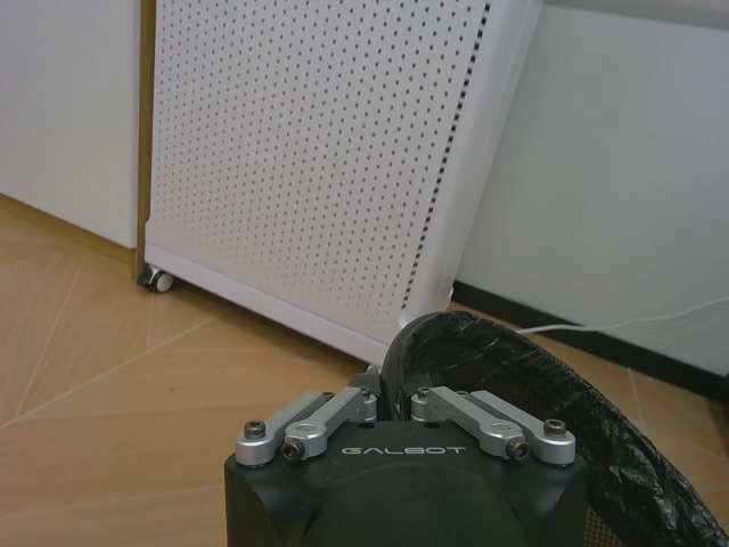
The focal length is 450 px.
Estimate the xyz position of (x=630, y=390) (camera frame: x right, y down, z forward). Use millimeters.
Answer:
(561, 235, 956)

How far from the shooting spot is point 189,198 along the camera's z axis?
787 mm

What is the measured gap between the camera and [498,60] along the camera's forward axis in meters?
0.556

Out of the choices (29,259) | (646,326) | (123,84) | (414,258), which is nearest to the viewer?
(414,258)

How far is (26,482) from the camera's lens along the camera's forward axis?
0.481 meters

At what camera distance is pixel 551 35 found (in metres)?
0.920

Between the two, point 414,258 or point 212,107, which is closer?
point 414,258

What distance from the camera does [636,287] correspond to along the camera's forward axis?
99.3 centimetres

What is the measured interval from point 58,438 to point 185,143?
48.0 centimetres

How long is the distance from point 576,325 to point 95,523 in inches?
39.40

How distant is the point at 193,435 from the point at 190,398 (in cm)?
7.6

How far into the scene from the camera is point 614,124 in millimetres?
921

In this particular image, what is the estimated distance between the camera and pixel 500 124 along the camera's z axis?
0.756 meters

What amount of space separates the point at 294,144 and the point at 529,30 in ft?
1.317

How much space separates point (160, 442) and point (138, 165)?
0.504 m

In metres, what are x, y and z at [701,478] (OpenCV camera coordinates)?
(0.552, 0.328, 0.740)

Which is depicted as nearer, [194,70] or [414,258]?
[414,258]

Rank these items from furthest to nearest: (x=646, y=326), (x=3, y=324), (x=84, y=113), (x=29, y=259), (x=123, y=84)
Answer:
(x=646, y=326) > (x=29, y=259) > (x=84, y=113) > (x=123, y=84) > (x=3, y=324)

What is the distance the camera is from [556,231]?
1028 mm

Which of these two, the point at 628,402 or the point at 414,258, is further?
the point at 628,402

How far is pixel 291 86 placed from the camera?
2.118 feet

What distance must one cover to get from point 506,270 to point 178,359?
0.763m

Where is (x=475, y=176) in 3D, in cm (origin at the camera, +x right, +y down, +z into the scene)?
(16.7, -16.2, 69.6)
